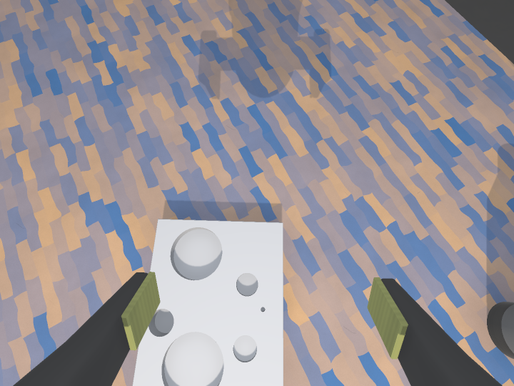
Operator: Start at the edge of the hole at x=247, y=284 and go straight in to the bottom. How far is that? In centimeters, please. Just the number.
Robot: 0.7
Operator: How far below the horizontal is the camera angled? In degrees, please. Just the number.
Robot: 72
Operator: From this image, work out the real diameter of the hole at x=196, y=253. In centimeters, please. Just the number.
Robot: 5.0
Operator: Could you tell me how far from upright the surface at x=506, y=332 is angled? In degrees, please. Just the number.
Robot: 0
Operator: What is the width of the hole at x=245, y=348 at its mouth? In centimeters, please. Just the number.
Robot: 2.1
